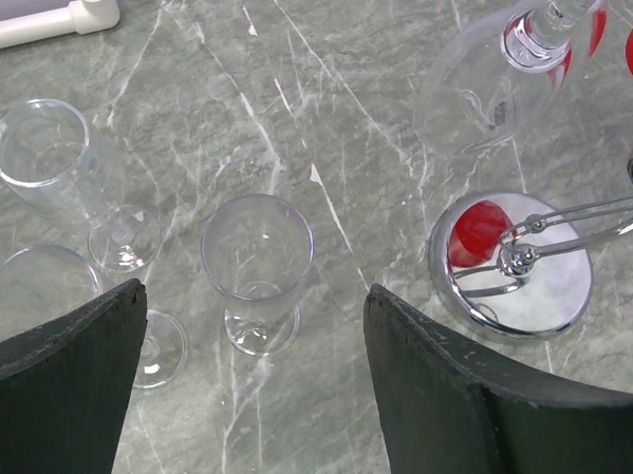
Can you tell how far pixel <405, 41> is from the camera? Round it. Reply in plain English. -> In this image, the depth of pixel <405, 41> is roughly 53 cm.
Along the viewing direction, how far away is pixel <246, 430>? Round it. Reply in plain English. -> Pixel <246, 430> is at a depth of 38 cm.
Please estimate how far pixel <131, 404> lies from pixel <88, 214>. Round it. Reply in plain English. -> Pixel <131, 404> and pixel <88, 214> sit about 18 cm from each other.
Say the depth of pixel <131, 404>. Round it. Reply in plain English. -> The camera is separated from pixel <131, 404> by 37 cm.
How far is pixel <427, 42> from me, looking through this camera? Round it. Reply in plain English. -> The estimated depth of pixel <427, 42> from the camera is 53 cm.
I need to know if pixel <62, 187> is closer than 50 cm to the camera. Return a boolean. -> true
